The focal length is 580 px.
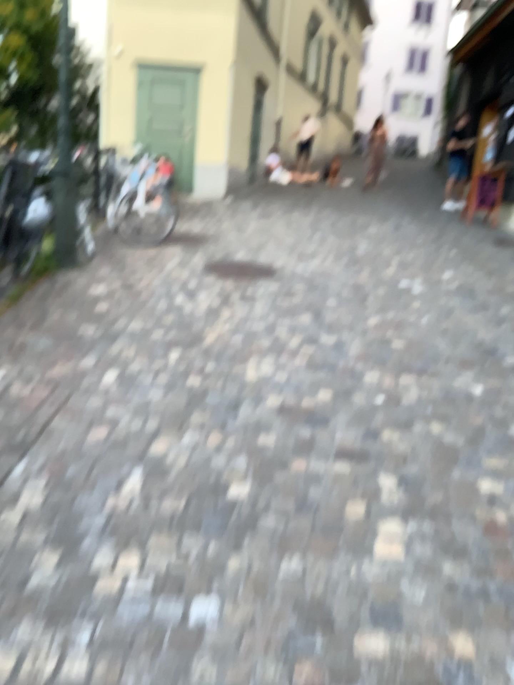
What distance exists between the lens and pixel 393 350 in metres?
4.03

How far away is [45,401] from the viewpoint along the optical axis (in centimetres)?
293

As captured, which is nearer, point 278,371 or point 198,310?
point 278,371

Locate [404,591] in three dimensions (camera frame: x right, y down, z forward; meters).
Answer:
(0.46, 0.80, 1.82)

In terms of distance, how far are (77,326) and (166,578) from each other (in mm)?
2526

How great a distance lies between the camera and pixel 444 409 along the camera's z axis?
3145mm

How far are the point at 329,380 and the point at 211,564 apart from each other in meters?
1.73

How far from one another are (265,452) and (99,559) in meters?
0.92

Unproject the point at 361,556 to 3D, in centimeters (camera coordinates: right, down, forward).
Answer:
(36, 75, 197)

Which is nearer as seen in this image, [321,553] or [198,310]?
[321,553]

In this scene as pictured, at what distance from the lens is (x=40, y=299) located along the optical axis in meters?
4.53

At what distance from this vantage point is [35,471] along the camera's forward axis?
2.34 meters

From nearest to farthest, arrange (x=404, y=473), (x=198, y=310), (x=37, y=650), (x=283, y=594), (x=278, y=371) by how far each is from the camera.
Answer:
1. (x=37, y=650)
2. (x=283, y=594)
3. (x=404, y=473)
4. (x=278, y=371)
5. (x=198, y=310)

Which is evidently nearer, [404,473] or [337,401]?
[404,473]

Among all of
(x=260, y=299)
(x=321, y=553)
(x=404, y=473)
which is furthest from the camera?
(x=260, y=299)

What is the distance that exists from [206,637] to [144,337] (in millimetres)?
2510

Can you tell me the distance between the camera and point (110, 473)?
2344 mm

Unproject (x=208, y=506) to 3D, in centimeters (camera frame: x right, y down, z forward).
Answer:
(-18, 65, 219)

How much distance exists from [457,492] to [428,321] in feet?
8.48

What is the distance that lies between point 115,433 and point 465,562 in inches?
61.3

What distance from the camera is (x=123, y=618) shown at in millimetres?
1648

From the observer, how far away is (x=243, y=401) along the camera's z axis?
307cm

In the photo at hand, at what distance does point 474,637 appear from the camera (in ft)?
5.45
